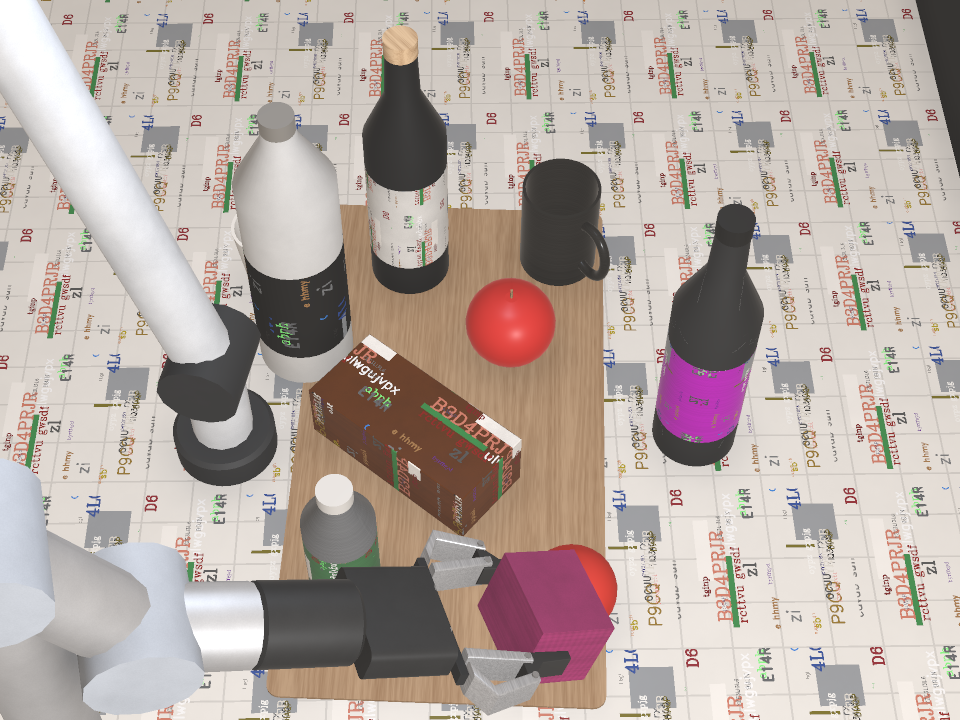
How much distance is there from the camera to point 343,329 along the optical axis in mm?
1503

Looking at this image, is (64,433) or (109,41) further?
(109,41)

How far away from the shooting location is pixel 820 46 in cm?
180.2

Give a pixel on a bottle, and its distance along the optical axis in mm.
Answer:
(338, 529), 1292 mm

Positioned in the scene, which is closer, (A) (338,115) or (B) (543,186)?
(B) (543,186)

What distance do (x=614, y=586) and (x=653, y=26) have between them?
73.2cm

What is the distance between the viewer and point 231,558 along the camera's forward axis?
1.426 metres

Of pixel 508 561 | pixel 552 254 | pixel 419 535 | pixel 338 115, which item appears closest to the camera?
pixel 508 561

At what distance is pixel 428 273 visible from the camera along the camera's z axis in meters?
1.576

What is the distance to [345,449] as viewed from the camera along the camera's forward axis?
4.865ft

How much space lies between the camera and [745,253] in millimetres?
1279

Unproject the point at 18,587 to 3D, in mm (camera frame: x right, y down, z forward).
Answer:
(-231, 114, 817)

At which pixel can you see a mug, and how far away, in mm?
(562, 237), 1541 mm

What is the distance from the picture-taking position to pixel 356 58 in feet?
5.865

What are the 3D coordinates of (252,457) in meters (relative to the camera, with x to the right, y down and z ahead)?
(-0.202, 0.086, 1.448)

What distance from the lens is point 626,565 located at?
4.673 ft

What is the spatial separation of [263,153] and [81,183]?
7.24 inches

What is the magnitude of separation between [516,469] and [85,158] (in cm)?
48.9

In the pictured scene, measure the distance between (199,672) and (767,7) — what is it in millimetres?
1172
